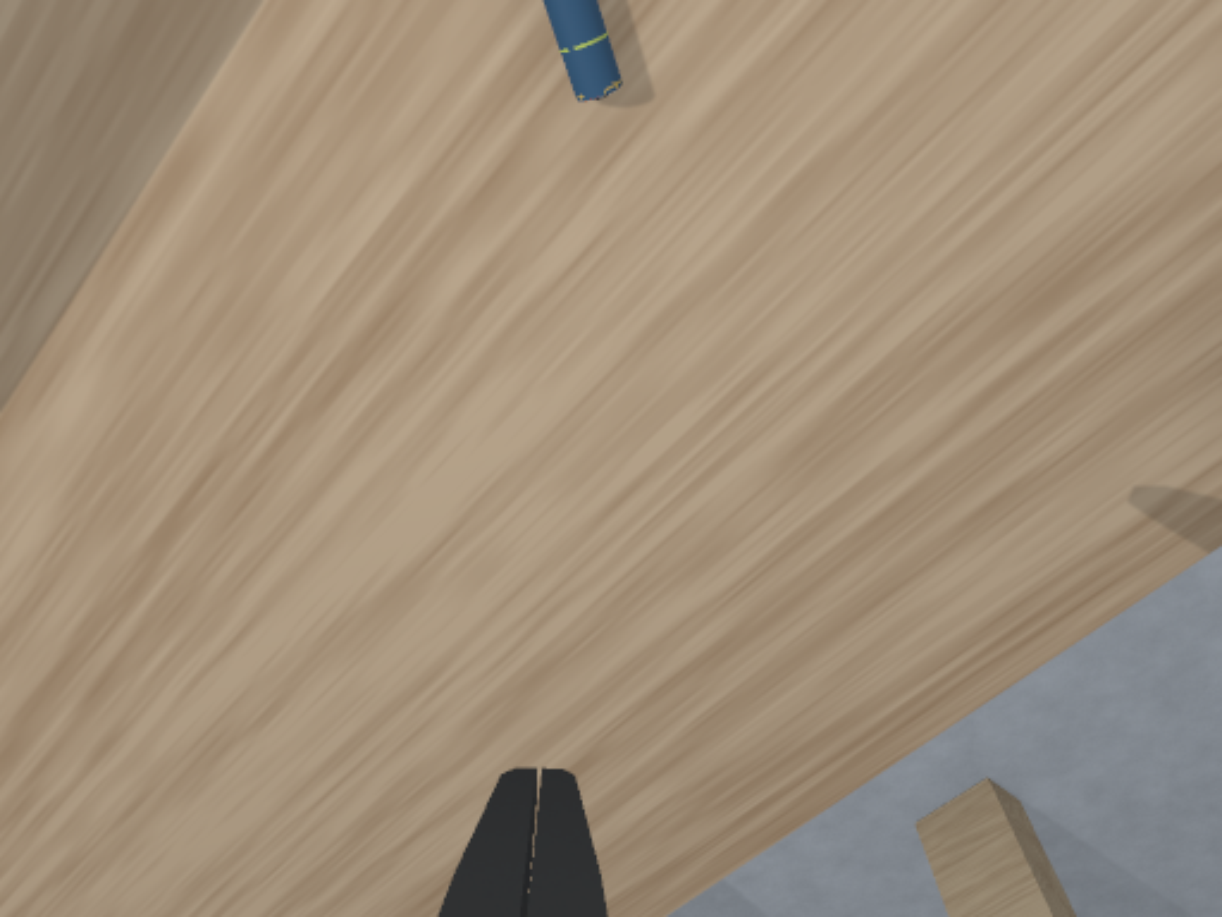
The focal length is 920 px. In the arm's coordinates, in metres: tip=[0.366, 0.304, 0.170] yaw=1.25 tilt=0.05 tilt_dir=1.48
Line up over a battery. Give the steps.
Battery: pixel (585, 48)
Spot straight below the gripper: (557, 286)
Offset right in the image: about 0.010 m
Offset up in the image: about 0.075 m
Image right, in the arm's axes = (cos(yaw), sin(yaw)) = (cos(1.25), sin(1.25)) = (0.315, 0.949)
Image up, in the arm's axes = (-sin(yaw), cos(yaw)) = (-0.949, 0.315)
Move = offset right * image right + offset up * image up = 0.010 * (0.315, 0.949) + 0.075 * (-0.949, 0.315) = (-0.068, 0.033) m
Target = tip + move = (0.366, 0.304) + (-0.068, 0.033) = (0.298, 0.337) m
Length of the move = sqrt((-0.068)^2 + 0.033^2) = 0.076 m
Lined up to begin with (within 0.02 m)? 0.076 >= 0.02, so no
